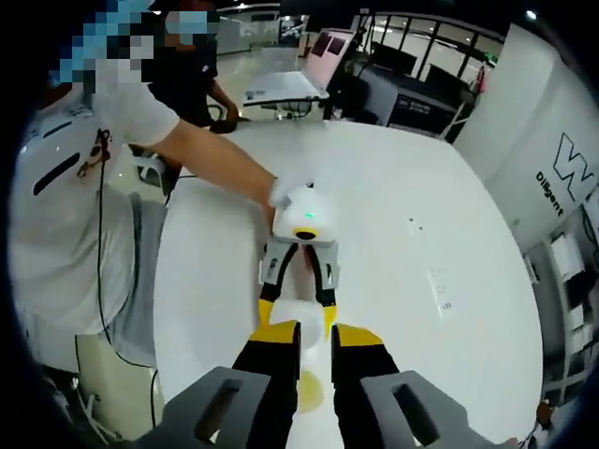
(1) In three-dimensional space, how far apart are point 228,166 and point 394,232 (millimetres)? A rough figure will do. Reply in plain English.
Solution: Point 228,166 and point 394,232 are 373 millimetres apart.
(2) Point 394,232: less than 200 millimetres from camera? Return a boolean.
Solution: False
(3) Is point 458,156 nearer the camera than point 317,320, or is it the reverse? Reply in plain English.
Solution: Of the two, point 458,156 and point 317,320, the one nearest the camera is point 317,320.
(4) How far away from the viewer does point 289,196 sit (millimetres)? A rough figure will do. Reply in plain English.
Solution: Measured from the camera, point 289,196 is 212 millimetres away.
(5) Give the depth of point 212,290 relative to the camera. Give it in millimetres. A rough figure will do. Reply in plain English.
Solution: Point 212,290 sits 314 millimetres from the camera.
